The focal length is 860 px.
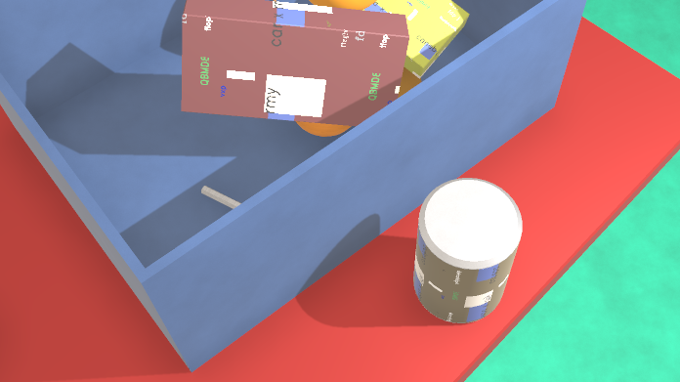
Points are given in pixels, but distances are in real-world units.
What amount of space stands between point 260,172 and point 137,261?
240 millimetres

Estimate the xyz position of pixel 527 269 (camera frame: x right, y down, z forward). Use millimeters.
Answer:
(155, 65, 712)

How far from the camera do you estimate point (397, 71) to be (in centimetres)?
66.9

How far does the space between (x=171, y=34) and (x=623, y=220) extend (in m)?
1.106

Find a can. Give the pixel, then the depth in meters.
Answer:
(465, 248), 0.601 meters

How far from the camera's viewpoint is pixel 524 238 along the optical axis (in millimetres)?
726

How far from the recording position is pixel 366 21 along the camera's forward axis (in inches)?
25.96

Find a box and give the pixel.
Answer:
[289,60]

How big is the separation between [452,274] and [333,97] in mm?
174

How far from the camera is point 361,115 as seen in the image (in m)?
0.695

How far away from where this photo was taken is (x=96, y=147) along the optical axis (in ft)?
2.572

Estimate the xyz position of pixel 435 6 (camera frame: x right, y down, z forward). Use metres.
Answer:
(0.083, -0.161, 0.748)

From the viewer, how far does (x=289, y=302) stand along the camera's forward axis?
27.74 inches

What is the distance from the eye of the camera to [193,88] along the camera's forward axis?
0.674 metres

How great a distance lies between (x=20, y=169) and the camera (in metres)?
0.778

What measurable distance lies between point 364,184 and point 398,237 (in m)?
0.105
